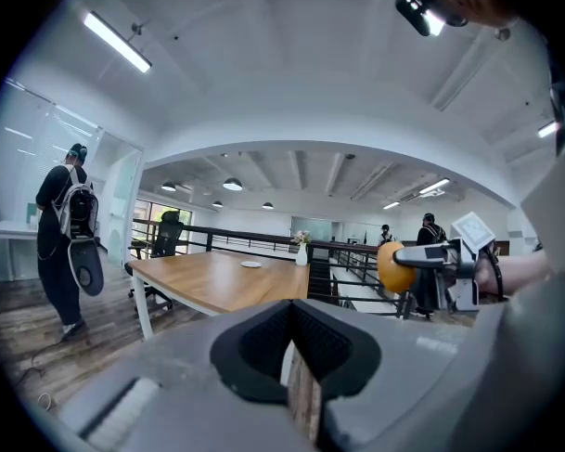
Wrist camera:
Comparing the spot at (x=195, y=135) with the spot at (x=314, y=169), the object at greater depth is the spot at (x=314, y=169).
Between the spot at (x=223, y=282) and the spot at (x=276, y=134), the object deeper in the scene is the spot at (x=276, y=134).
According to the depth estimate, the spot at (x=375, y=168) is 4.03 m from the camera.
